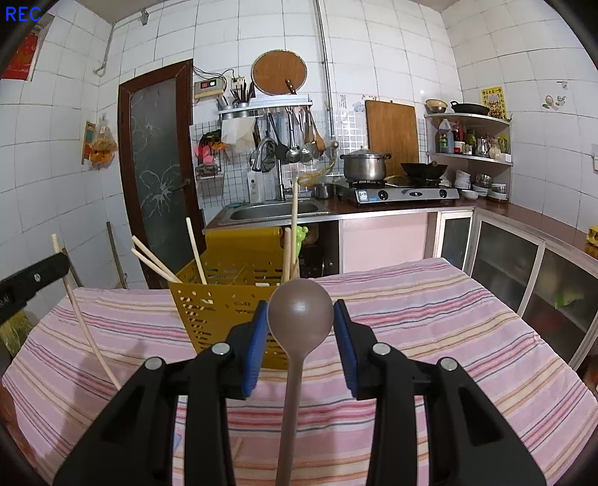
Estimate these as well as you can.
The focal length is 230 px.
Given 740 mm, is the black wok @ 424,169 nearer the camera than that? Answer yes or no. no
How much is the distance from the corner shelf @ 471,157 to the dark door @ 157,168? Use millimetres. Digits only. 2278
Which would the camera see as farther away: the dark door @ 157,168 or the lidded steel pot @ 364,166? dark door
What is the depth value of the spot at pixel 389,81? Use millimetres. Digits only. 1333
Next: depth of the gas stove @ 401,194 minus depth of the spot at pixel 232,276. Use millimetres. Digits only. 793
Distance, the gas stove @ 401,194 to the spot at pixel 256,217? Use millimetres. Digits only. 762
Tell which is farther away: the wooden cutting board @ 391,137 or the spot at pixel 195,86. wooden cutting board @ 391,137
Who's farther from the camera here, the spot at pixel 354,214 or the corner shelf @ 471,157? corner shelf @ 471,157
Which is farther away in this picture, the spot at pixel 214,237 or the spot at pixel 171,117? spot at pixel 171,117
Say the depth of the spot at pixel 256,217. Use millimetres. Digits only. 1124
